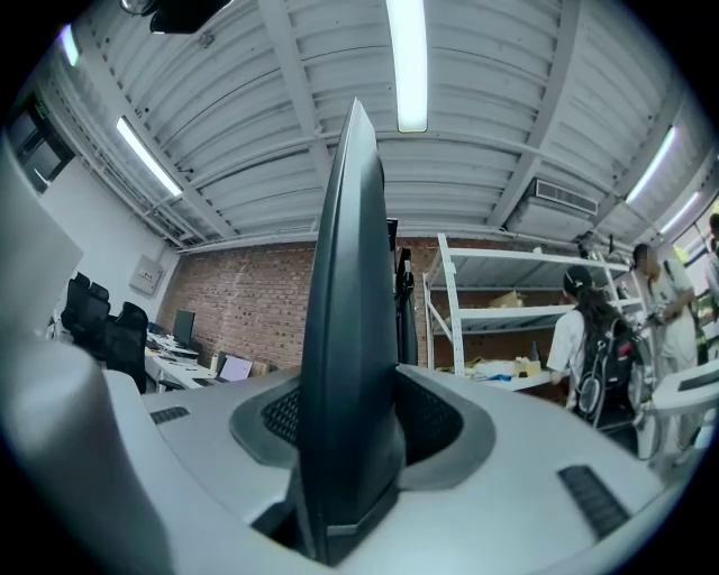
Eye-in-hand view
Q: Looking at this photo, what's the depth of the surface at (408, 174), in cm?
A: 154 cm
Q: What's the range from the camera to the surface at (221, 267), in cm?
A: 221 cm
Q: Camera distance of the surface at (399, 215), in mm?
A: 2060 mm
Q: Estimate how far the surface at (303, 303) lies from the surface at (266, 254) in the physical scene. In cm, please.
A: 101 cm
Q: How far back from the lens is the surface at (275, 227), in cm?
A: 242 cm
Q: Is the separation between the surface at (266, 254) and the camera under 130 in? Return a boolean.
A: true
